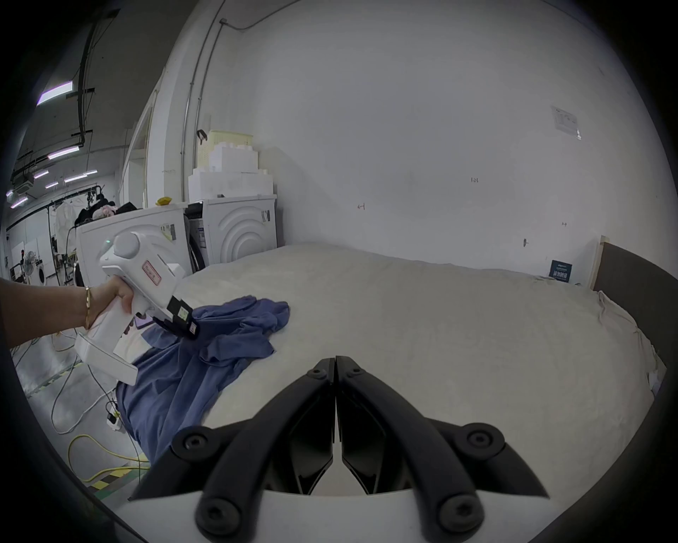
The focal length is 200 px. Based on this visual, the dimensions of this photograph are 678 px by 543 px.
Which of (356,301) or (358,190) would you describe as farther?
(358,190)

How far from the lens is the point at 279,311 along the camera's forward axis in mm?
484

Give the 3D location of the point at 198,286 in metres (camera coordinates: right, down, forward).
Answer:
(-0.520, 0.052, 0.628)

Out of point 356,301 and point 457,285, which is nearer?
point 356,301

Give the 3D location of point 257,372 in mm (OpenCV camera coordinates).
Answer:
(-146, 181, 314)

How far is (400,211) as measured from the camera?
106.8 cm

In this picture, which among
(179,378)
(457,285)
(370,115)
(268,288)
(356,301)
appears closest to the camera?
(179,378)

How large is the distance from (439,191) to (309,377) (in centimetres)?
112.0

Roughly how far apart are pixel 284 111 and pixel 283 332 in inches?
62.03

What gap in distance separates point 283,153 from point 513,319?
1.622 m

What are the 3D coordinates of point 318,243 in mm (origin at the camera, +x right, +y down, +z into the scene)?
(-136, -185, 1296)

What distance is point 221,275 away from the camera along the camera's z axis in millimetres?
725

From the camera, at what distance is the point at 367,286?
0.674 m

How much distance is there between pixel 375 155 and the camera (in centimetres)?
102.8

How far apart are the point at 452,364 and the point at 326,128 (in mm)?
1387

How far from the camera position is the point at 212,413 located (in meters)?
0.218

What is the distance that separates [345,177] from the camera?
3.780 ft

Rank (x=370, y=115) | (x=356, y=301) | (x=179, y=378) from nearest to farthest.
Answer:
1. (x=179, y=378)
2. (x=356, y=301)
3. (x=370, y=115)

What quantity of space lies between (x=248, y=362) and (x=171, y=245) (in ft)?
2.508

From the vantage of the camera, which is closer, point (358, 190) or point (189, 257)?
point (189, 257)

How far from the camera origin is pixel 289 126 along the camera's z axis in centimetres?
120.0

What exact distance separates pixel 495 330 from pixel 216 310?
0.725 m

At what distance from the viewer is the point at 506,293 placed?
1.933ft
